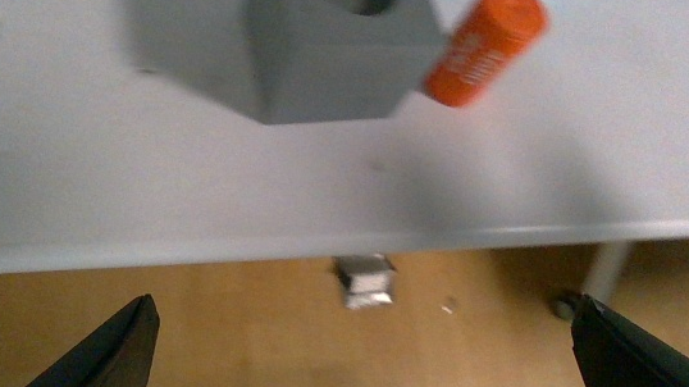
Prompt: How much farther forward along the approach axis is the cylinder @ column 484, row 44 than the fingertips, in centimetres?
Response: roughly 23.5 centimetres

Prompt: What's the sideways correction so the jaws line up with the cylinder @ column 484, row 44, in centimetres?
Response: 9.8 centimetres right

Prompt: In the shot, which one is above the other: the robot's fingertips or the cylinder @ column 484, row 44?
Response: the cylinder @ column 484, row 44

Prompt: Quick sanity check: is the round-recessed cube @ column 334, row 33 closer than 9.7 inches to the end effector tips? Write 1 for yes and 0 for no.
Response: 1

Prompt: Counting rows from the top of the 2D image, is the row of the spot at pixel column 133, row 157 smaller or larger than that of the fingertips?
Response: smaller

